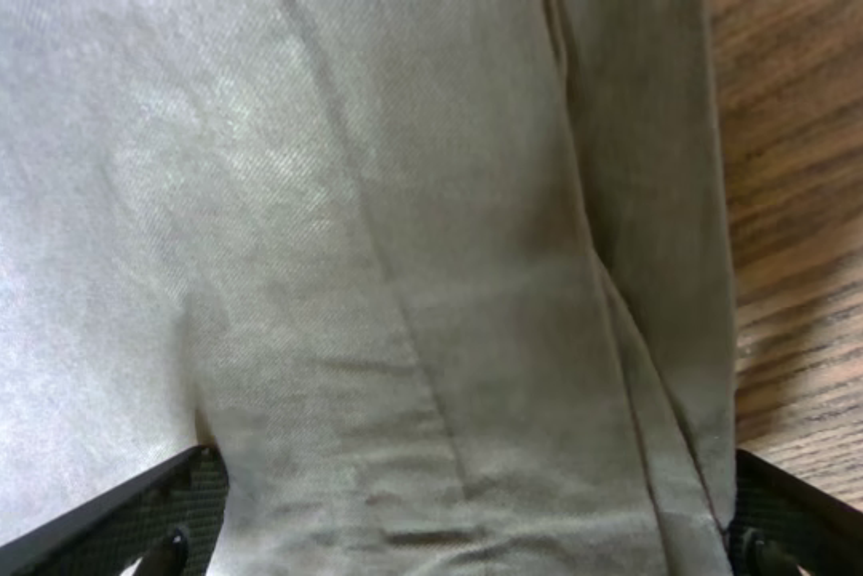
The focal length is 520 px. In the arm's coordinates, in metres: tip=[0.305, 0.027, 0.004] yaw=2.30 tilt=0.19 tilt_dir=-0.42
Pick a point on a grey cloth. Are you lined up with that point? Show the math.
Grey cloth: pixel (307, 199)
Where the gripper would land: (464, 476)
Gap right in the picture ≈ -0.023 m
Gap up in the picture ≈ 0.052 m
Picture right, in the arm's axes = (cos(yaw), sin(yaw)) = (cos(2.30), sin(2.30)) = (-0.666, 0.746)
Picture up, in the arm's axes = (-sin(yaw), cos(yaw)) = (-0.746, -0.666)
Move = gap right * picture right + gap up * picture up = -0.023 * (-0.666, 0.746) + 0.052 * (-0.746, -0.666) = (-0.023, -0.052) m
Goal = tip + move = (0.305, 0.027) + (-0.023, -0.052) = (0.282, -0.025) m
Distance to move = sqrt((-0.023)^2 + (-0.052)^2) = 0.057 m
Lined up (within 0.02 m)? 0.057 >= 0.02, so no
